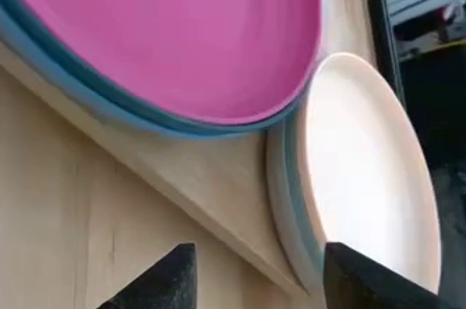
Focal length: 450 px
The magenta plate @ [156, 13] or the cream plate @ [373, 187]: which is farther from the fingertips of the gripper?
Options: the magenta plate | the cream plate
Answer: the cream plate
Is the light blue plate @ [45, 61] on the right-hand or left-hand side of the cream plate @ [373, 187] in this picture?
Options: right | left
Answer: left
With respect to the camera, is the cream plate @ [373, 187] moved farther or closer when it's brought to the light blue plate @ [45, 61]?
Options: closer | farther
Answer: closer
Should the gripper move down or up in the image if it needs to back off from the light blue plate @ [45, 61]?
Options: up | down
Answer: down
